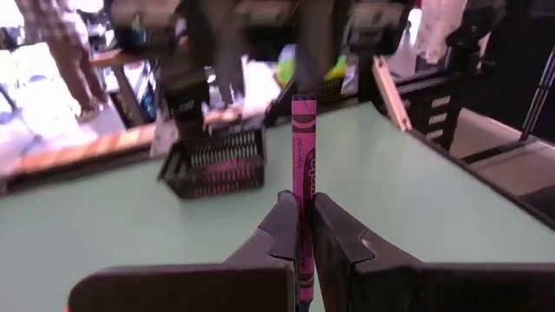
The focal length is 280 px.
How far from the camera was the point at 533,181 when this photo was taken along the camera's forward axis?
1.714 m

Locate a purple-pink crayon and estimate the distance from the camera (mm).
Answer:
(303, 147), 96 mm

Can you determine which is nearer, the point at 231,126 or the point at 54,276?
the point at 54,276

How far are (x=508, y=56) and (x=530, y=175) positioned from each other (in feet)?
2.567

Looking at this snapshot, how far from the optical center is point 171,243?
35.2 cm

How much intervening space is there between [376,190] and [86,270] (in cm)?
38.0

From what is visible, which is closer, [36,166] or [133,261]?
[133,261]

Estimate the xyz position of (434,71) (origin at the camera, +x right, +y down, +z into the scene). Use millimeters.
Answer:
(356, -200, 641)

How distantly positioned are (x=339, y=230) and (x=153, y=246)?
13.43 inches

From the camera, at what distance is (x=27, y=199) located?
46.4cm

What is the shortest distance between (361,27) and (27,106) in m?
3.486

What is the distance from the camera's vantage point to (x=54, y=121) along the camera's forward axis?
8.457 feet

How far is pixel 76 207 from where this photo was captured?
433 millimetres

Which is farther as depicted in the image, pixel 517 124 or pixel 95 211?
pixel 517 124

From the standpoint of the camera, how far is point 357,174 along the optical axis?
1.375 ft

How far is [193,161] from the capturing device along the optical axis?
0.483 metres

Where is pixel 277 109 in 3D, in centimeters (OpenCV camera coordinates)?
(-0.4, -9.6, 55.3)

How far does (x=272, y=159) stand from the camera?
0.480m
